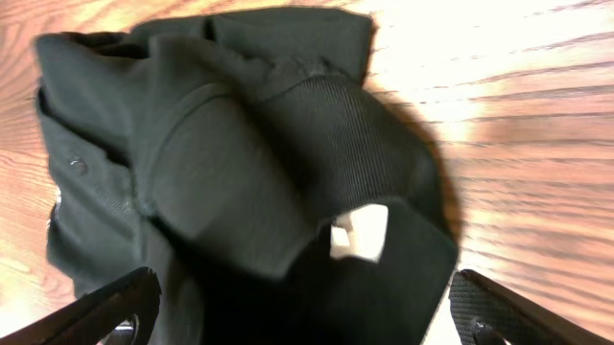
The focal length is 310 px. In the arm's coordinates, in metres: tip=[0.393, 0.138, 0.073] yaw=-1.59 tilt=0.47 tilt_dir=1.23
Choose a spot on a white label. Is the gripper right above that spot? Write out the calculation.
White label: at (360, 230)
Going straight down, the gripper lands at: (368, 201)
Gap right in the picture ≈ -0.004 m
Gap up in the picture ≈ -0.018 m
Picture right, in the arm's axes = (cos(yaw), sin(yaw)) = (cos(-1.59), sin(-1.59)) = (-0.019, -1.000)
Picture up, in the arm's axes = (-sin(yaw), cos(yaw)) = (1.000, -0.019)
Move = gap right * picture right + gap up * picture up = -0.004 * (-0.019, -1.000) + (-0.018) * (1.000, -0.019) = (-0.018, 0.004) m
Goal = tip + move = (0.393, 0.138) + (-0.018, 0.004) = (0.375, 0.142) m
Distance to move = sqrt((-0.018)^2 + 0.004^2) = 0.018 m
Lined up (within 0.02 m)? 0.018 < 0.02, so yes
